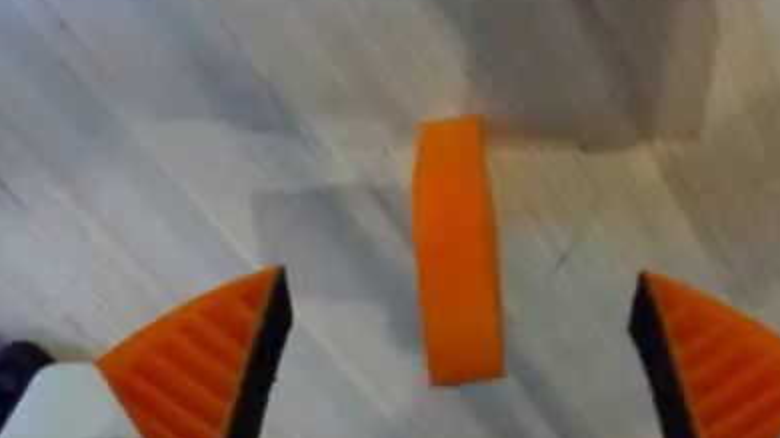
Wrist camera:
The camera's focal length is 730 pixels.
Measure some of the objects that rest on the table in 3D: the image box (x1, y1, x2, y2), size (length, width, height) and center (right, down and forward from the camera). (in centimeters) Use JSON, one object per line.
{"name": "orange rectangular block", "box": [412, 116, 504, 386], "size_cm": [4.4, 2.1, 8.7], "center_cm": [2.1, 0.2, 21.4]}

